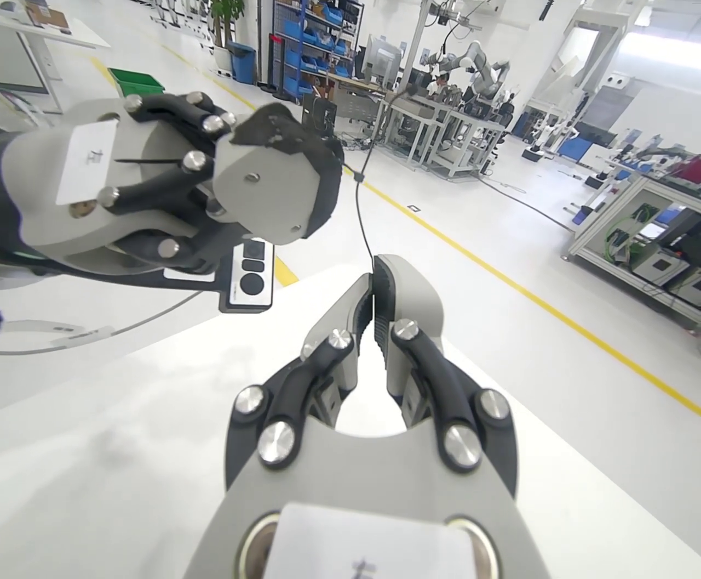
estimated depth of the spot at pixel (153,396) - 288 mm
the spot at pixel (528,502) depth - 320 mm
real distance the spot at pixel (221,367) to the spot at pixel (153,396) - 71 mm
depth of the spot at pixel (415,162) - 3737 mm
the spot at pixel (221,367) depth - 333 mm
